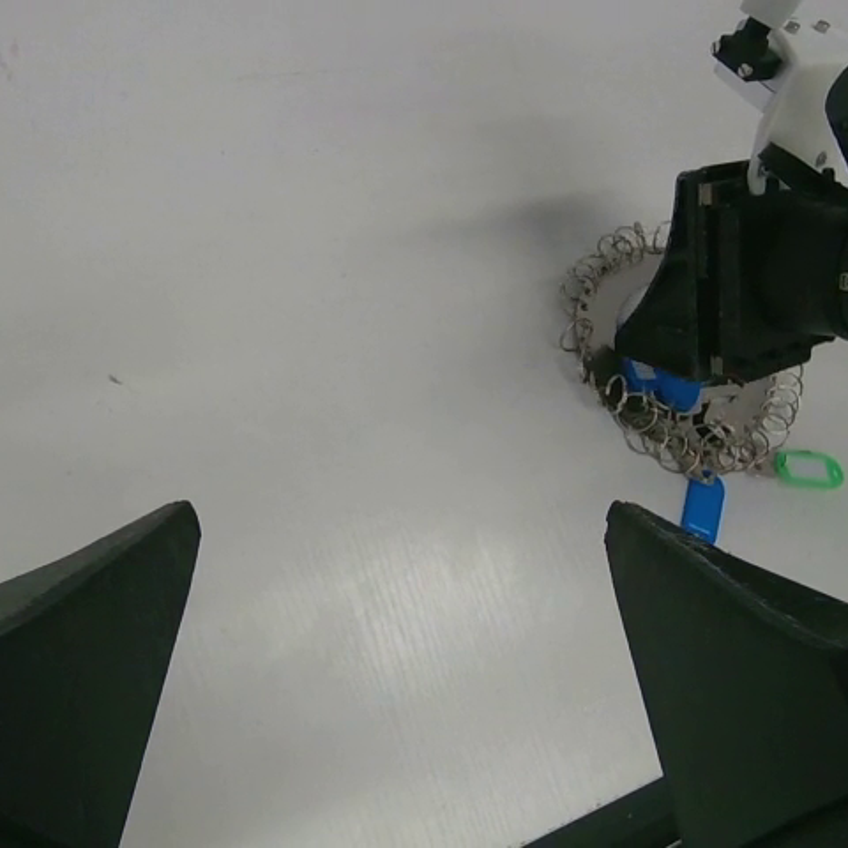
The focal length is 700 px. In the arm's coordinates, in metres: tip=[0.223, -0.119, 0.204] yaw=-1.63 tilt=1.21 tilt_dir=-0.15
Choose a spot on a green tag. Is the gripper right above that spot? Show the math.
Green tag: pixel (810, 469)
Going straight down, the gripper lands at: (307, 596)
Gap right in the image ≈ 0.304 m
Gap up in the image ≈ 0.082 m
Image right, in the arm's axes = (cos(yaw), sin(yaw)) = (cos(-1.63), sin(-1.63)) = (-0.059, -0.998)
Image up, in the arm's axes = (-sin(yaw), cos(yaw)) = (0.998, -0.059)
Move = gap right × image right + gap up × image up = 0.304 × (-0.059, -0.998) + 0.082 × (0.998, -0.059) = (0.064, -0.308) m
Target = tip + move = (0.223, -0.119) + (0.064, -0.308) = (0.287, -0.427) m
Distance to move = √(0.064² + (-0.308)²) = 0.315 m
Lined up (within 0.02 m)? 0.315 ≥ 0.02, so no
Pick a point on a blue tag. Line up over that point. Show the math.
Blue tag: pixel (704, 511)
Going straight down, the gripper lands at: (307, 596)
Gap right in the image ≈ 0.223 m
Gap up in the image ≈ 0.052 m
Image right, in the arm's axes = (cos(yaw), sin(yaw)) = (cos(-1.63), sin(-1.63)) = (-0.059, -0.998)
Image up, in the arm's axes = (-sin(yaw), cos(yaw)) = (0.998, -0.059)
Move = gap right × image right + gap up × image up = 0.223 × (-0.059, -0.998) + 0.052 × (0.998, -0.059) = (0.039, -0.226) m
Target = tip + move = (0.223, -0.119) + (0.039, -0.226) = (0.262, -0.345) m
Distance to move = √(0.039² + (-0.226)²) = 0.229 m
Lined up to begin with (within 0.02 m)? 0.229 ≥ 0.02, so no
